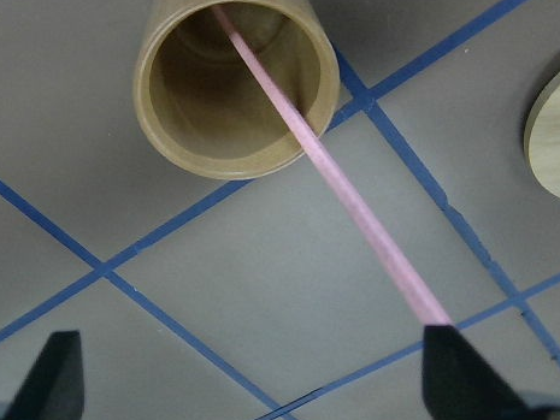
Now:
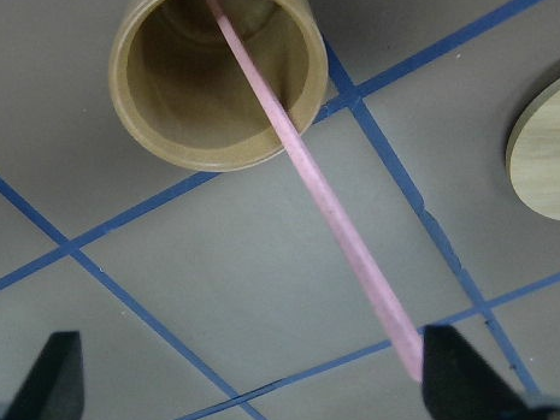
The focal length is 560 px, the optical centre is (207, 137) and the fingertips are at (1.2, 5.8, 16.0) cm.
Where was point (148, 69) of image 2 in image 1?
[169, 89]
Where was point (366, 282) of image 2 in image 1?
[393, 271]
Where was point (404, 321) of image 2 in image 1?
[434, 306]
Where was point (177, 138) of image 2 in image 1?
[201, 151]
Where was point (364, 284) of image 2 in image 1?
[392, 273]
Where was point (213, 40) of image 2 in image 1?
[227, 56]
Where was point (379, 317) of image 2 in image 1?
[409, 302]
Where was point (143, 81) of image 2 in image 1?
[165, 100]
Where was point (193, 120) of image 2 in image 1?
[215, 133]
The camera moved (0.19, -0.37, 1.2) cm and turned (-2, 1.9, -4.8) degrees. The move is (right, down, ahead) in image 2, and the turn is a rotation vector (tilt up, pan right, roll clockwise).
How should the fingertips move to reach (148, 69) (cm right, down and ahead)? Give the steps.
In image 1: (169, 89)
Lens distortion: small
Without the rotation = (169, 89) rotated by (2, -1.9, 4.8) degrees = (155, 65)
Parallax in x = 155 − 148 = 7 px, too small to triangulate
Depth by eye ≈ 25.5 cm
Right of the camera = (x − centre x) × depth ÷ focal length = (148 − 207) × 25.5 ÷ 560 = -2.7 cm
Down from the camera = (y − centre y) × depth ÷ focal length = (69 − 137) × 25.5 ÷ 560 = -3.1 cm
Offset = (right, down, depth) − fingertips = (-2.7, -3.1, 25.5) − (1.2, 5.8, 16.0) = (-3.9, -8.9, 9.5) cm
Between the fingers? no
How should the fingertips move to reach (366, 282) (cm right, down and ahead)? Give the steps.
In image 1: (393, 271)
Lens distortion: small
Without the rotation = (393, 271) rotated by (2, -1.9, 4.8) degrees = (360, 263)
Parallax in y = 263 − 282 = -19 px
Pixels from centre = 263 − 137 = 126 px
Depth = (focal length × move down − pixels from centre × move ahead) ÷ parallax = (560 × (-0.37) − 126 × 1.2) ÷ (-19) = (-207.2 − 151.2) ÷ (-19) = -358.4 ÷ (-19) = 18.9 cm
Right of the camera = (x − centre x) × depth ÷ focal length = (366 − 207) × 18.9 ÷ 560 = 5.4 cm
Down from the camera = (y − centre y) × depth ÷ focal length = (282 − 137) × 18.9 ÷ 560 = 4.9 cm
Offset = (right, down, depth) − fingertips = (5.4, 4.9, 18.9) − (1.2, 5.8, 16.0) = (4.2, -0.9, 2.9) cm
Between the fingers? no
